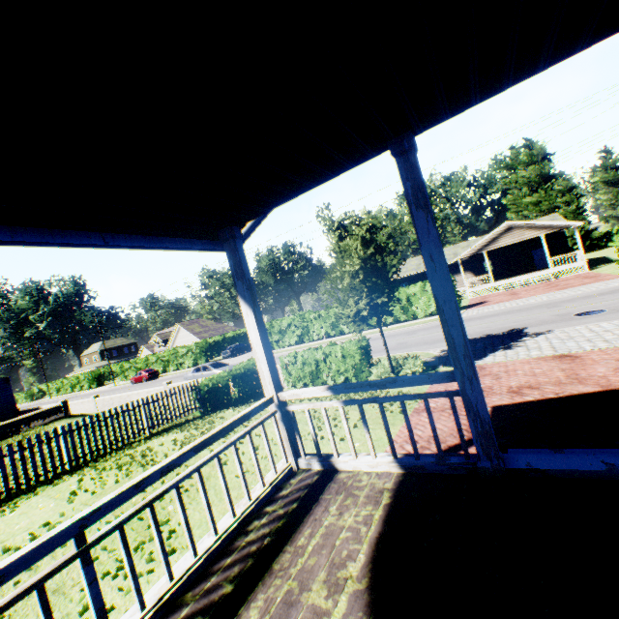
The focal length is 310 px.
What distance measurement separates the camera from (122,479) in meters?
6.58

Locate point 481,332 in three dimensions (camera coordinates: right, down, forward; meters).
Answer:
(8.95, 1.19, 16.14)

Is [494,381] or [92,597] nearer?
[92,597]

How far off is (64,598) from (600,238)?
74.8 metres

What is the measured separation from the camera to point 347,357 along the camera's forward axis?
12734 millimetres

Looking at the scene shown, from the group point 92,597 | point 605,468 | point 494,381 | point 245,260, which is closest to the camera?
point 92,597

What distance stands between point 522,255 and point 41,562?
1675 inches

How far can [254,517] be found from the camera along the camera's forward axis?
137 inches

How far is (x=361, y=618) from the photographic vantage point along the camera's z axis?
2.08 metres

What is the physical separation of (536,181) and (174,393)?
8086cm

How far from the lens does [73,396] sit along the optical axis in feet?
177

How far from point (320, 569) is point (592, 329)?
13.6 meters

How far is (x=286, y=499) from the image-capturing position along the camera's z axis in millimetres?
3660

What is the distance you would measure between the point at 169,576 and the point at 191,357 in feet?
145

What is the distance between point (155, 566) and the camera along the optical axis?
4.21m

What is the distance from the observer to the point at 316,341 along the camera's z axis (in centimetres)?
3228

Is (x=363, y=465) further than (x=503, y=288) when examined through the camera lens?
No

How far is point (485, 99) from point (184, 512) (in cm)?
471

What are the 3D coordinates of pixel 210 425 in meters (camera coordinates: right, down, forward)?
(-3.24, 3.78, 10.12)

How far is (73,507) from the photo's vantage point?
5.81m

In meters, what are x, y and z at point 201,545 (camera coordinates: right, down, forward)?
(-1.10, 2.39, 3.14)

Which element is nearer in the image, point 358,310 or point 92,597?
point 92,597

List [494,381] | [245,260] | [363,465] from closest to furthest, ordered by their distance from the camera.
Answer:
[363,465], [245,260], [494,381]
